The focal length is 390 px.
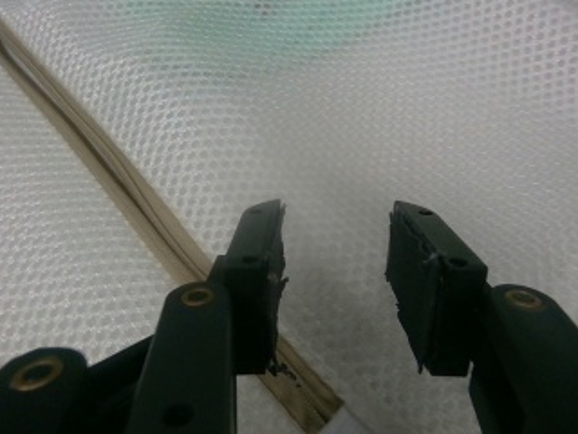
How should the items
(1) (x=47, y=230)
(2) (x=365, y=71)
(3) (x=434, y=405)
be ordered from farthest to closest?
(2) (x=365, y=71) > (1) (x=47, y=230) > (3) (x=434, y=405)

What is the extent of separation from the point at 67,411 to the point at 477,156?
148 millimetres

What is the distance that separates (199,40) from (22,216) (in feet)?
0.328

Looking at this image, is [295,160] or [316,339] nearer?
[316,339]

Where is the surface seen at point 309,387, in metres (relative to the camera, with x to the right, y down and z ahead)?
(0.006, 0.050, 0.115)

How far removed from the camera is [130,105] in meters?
0.155

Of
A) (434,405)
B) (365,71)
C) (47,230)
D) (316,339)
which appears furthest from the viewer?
(365,71)

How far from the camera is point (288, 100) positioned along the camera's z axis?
161 mm

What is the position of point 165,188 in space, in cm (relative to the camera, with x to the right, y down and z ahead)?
(-4.5, -1.0, 14.3)

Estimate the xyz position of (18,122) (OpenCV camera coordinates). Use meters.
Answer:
(-0.111, -0.039, 0.162)

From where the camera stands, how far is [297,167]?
0.147m

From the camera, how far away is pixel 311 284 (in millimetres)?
128

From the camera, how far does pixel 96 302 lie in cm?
12.9

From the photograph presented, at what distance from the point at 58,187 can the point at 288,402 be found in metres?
0.113

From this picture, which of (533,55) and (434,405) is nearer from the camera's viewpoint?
(434,405)

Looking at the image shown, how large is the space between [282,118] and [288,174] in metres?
0.026

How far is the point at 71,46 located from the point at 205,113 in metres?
0.070

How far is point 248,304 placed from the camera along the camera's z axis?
74mm

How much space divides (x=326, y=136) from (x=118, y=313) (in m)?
0.097

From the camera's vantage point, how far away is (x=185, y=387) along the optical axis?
0.165 ft

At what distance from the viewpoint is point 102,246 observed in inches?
5.42

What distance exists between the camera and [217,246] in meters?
0.130

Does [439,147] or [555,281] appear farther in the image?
[439,147]
